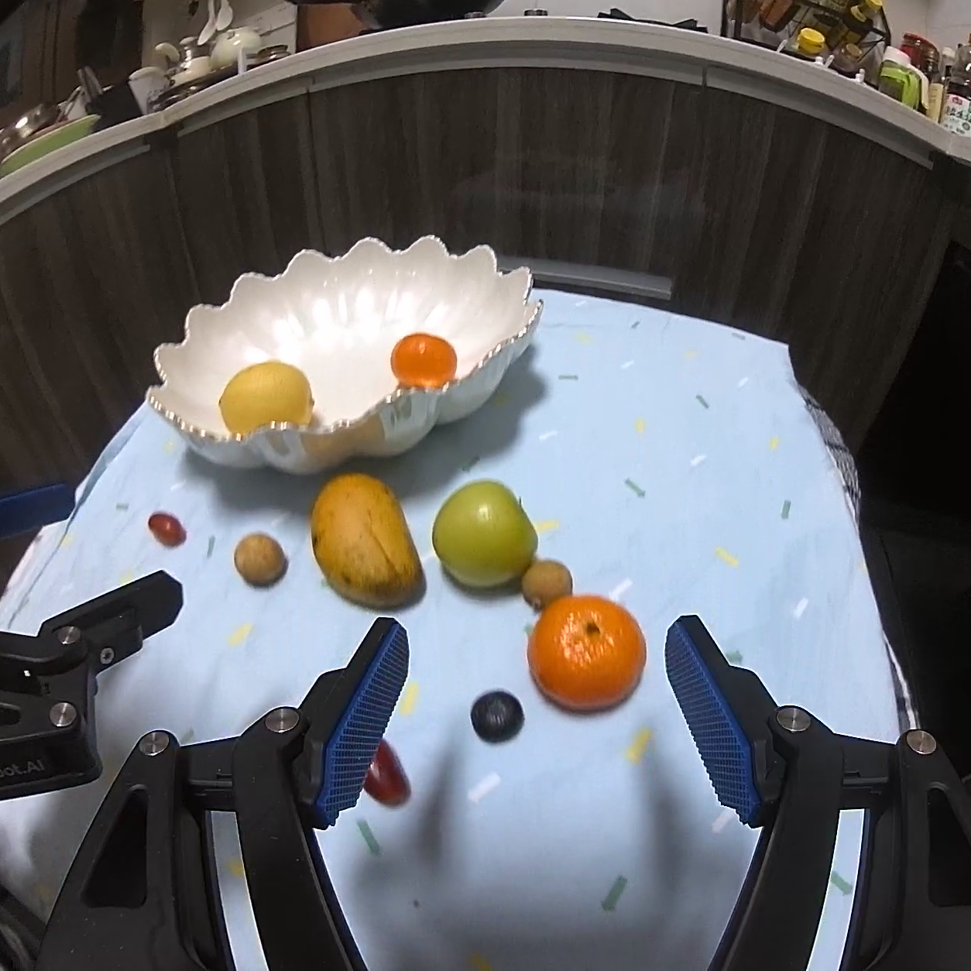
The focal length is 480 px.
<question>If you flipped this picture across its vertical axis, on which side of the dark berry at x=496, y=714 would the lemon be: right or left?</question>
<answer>right</answer>
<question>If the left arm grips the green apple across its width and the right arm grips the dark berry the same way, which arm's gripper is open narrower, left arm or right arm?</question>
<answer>right arm</answer>
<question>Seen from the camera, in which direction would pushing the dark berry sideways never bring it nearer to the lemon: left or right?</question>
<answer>right</answer>
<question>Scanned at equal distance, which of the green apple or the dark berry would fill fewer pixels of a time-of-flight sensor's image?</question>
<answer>the dark berry</answer>
